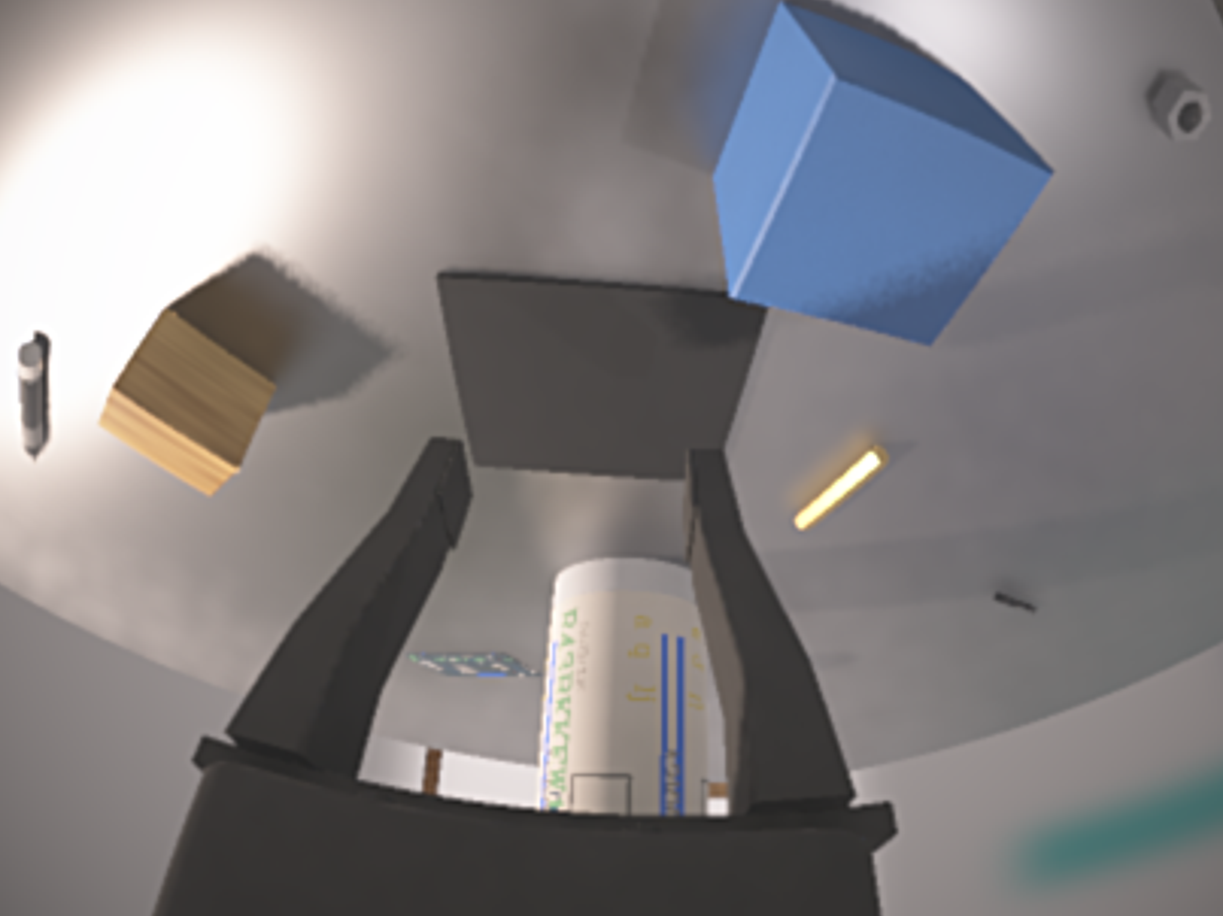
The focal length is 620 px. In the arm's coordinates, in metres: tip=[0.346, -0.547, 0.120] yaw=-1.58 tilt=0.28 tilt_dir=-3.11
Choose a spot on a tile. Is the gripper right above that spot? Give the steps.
Tile: pixel (596, 371)
Where the gripper would land: (585, 369)
Offset right in the image ≈ 0.003 m
Offset up in the image ≈ -0.001 m
Image right, in the arm's axes = (cos(yaw), sin(yaw)) = (cos(-1.58), sin(-1.58)) = (-0.009, -1.000)
Image up, in the arm's axes = (-sin(yaw), cos(yaw)) = (1.000, -0.009)
Move = offset right * image right + offset up * image up = 0.003 * (-0.009, -1.000) + (-0.001) * (1.000, -0.009) = (-0.001, -0.003) m
Target = tip + move = (0.346, -0.547) + (-0.001, -0.003) = (0.345, -0.550) m
Distance to move = sqrt((-0.001)^2 + (-0.003)^2) = 0.003 m
Lined up (within 0.02 m)? 0.003 < 0.02, so yes
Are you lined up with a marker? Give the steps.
Marker: pixel (31, 395)
Where the gripper would land: (585, 369)
Offset right in the image ≈ -0.235 m
Offset up in the image ≈ -0.014 m
Image right, in the arm's axes = (cos(yaw), sin(yaw)) = (cos(-1.58), sin(-1.58)) = (-0.009, -1.000)
Image up, in the arm's axes = (-sin(yaw), cos(yaw)) = (1.000, -0.009)
Move = offset right * image right + offset up * image up = -0.235 * (-0.009, -1.000) + (-0.014) * (1.000, -0.009) = (-0.012, 0.235) m
Target = tip + move = (0.346, -0.547) + (-0.012, 0.235) = (0.334, -0.312) m
Distance to move = sqrt((-0.012)^2 + 0.235^2) = 0.235 m
Lined up (within 0.02 m)? 0.235 >= 0.02, so no
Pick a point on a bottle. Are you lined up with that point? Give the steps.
Bottle: pixel (626, 693)
Where the gripper would land: (585, 369)
Offset right in the image ≈ 0.012 m
Offset up in the image ≈ -0.117 m
Image right, in the arm's axes = (cos(yaw), sin(yaw)) = (cos(-1.58), sin(-1.58)) = (-0.009, -1.000)
Image up, in the arm's axes = (-sin(yaw), cos(yaw)) = (1.000, -0.009)
Move = offset right * image right + offset up * image up = 0.012 * (-0.009, -1.000) + (-0.117) * (1.000, -0.009) = (-0.117, -0.011) m
Target = tip + move = (0.346, -0.547) + (-0.117, -0.011) = (0.229, -0.558) m
Distance to move = sqrt((-0.117)^2 + (-0.011)^2) = 0.118 m
Lined up (within 0.02 m)? 0.118 >= 0.02, so no
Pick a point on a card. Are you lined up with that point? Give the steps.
Card: pixel (471, 665)
Where the gripper would land: (585, 369)
Offset right in the image ≈ -0.099 m
Offset up in the image ≈ -0.313 m
Image right, in the arm's axes = (cos(yaw), sin(yaw)) = (cos(-1.58), sin(-1.58)) = (-0.009, -1.000)
Image up, in the arm's axes = (-sin(yaw), cos(yaw)) = (1.000, -0.009)
Move = offset right * image right + offset up * image up = -0.099 * (-0.009, -1.000) + (-0.313) * (1.000, -0.009) = (-0.312, 0.102) m
Target = tip + move = (0.346, -0.547) + (-0.312, 0.102) = (0.034, -0.445) m
Distance to move = sqrt((-0.312)^2 + 0.102^2) = 0.328 m
Lined up (within 0.02 m)? 0.328 >= 0.02, so no
